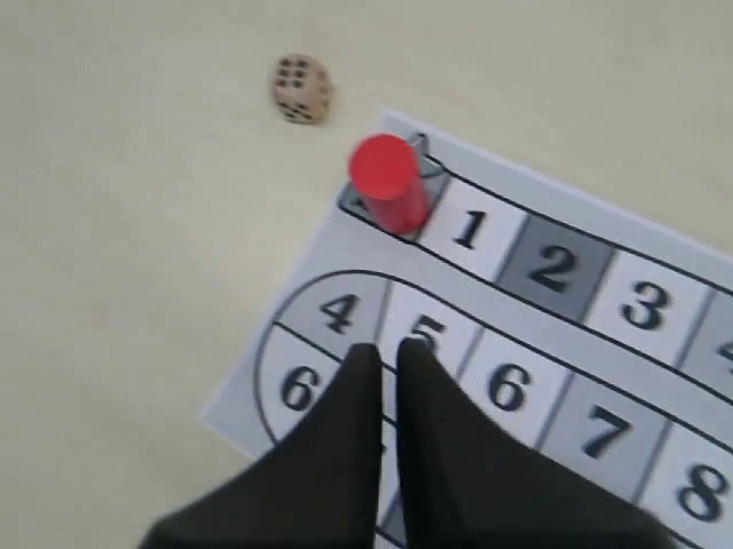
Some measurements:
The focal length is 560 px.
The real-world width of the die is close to 1.4 inches.
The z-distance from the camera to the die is 12.7 inches.
